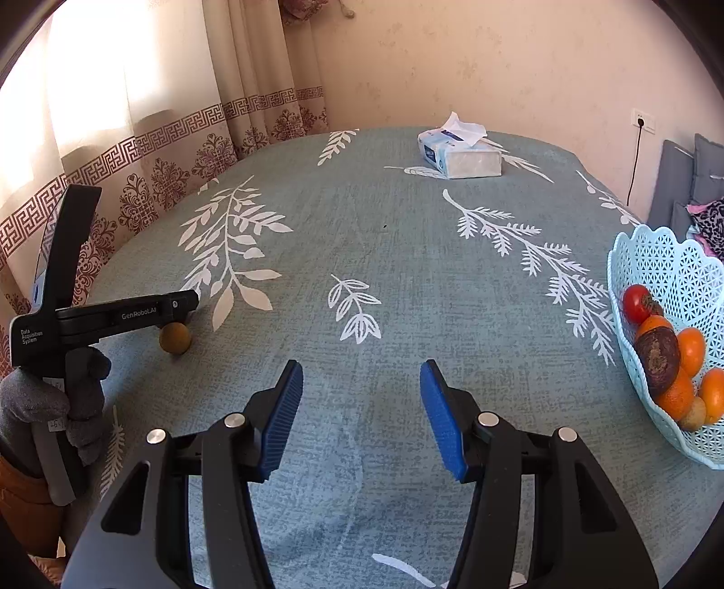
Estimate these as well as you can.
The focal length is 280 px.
Locate the tissue box and estimate the distance from the camera (centimeters). It may not be in the frame, in which case answer n/a.

(459, 156), 32.4 cm

How far into the scene is point (279, 407), counting from the camera? [centimeters] Number only.

8.5

